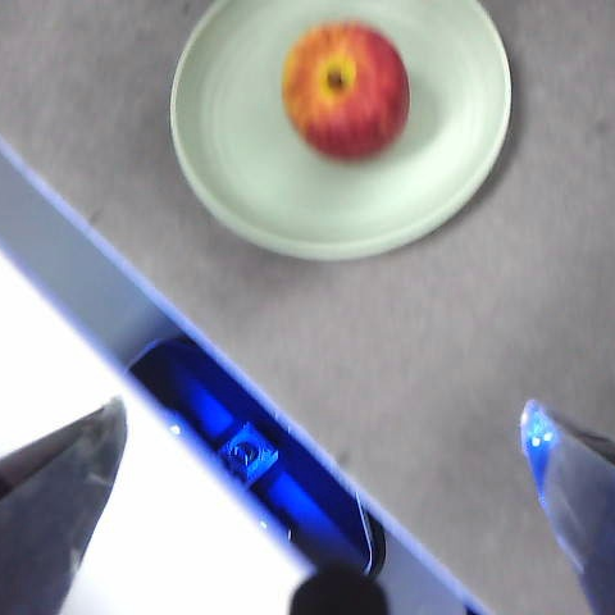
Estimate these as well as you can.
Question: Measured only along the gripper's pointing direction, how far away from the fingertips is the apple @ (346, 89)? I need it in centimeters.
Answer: Approx. 20.4 cm

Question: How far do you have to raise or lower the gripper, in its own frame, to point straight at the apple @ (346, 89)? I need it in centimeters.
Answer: 6.9 cm up

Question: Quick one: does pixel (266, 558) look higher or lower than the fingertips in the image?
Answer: Lower

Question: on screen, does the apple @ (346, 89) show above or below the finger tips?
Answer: Above

